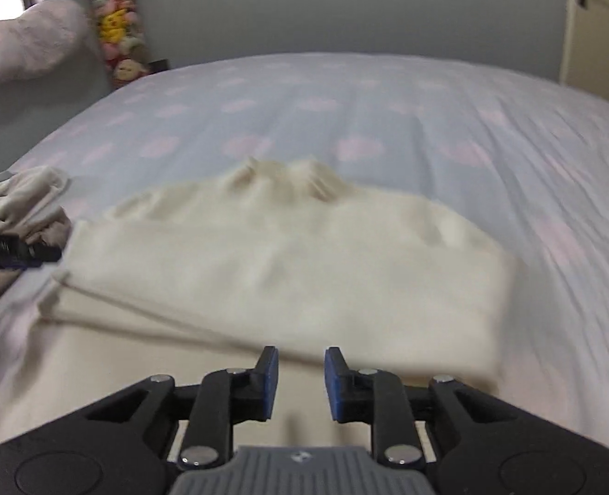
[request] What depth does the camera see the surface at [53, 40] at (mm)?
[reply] 1107 mm
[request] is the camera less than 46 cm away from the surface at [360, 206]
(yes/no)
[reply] yes
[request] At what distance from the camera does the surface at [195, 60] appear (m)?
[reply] 1.754 m
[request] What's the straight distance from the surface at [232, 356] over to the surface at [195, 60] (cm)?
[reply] 202.6 cm
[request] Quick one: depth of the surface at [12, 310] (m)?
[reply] 0.279 m
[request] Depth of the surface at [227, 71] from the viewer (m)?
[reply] 0.835 m
